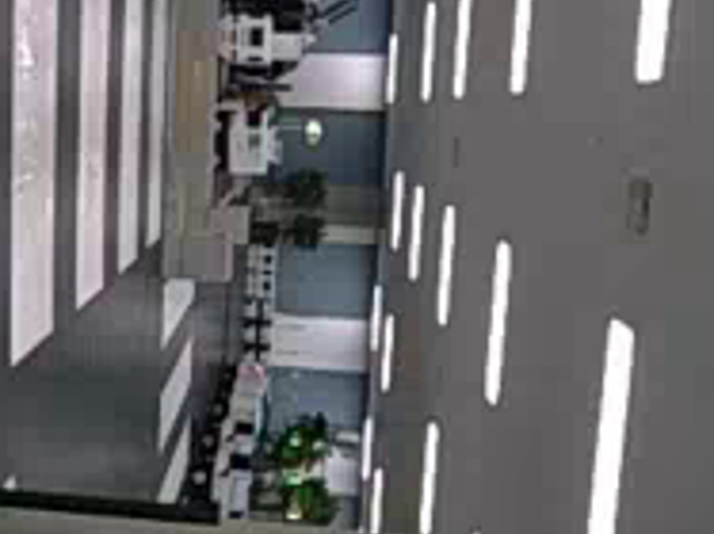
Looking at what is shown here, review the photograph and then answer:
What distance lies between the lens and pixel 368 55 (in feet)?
44.776

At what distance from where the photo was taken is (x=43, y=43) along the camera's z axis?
320.7cm

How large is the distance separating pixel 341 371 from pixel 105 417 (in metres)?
9.476

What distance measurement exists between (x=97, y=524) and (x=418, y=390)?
709.0 centimetres

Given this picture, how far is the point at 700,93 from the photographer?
364.1 centimetres

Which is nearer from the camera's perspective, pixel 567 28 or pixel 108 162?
pixel 108 162

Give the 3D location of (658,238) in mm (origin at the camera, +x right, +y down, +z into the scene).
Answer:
(1301, -138, 3999)

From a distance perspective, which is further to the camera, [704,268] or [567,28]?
[567,28]

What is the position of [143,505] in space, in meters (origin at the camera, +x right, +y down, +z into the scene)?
(-0.718, 0.801, 2.742)

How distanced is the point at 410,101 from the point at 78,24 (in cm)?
853.0

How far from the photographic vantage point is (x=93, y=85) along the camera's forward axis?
4036 millimetres

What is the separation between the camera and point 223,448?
9.700m

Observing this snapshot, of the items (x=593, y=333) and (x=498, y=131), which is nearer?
(x=593, y=333)

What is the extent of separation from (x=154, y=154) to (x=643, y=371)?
11.554 feet

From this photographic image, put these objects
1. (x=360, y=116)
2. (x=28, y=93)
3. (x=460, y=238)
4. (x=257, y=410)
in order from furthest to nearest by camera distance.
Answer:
(x=360, y=116) → (x=257, y=410) → (x=460, y=238) → (x=28, y=93)

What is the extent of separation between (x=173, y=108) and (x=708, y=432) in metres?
4.513

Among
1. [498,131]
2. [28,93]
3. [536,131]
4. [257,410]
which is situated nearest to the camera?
[28,93]

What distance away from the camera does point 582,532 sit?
187.83 inches

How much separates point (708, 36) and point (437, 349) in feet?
19.146

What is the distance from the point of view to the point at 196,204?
7.012 metres

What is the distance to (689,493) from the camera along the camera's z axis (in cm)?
363.8

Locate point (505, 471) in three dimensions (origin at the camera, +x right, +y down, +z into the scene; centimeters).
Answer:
(100.8, 144.6, 632.8)

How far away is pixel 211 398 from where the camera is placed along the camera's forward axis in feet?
37.366
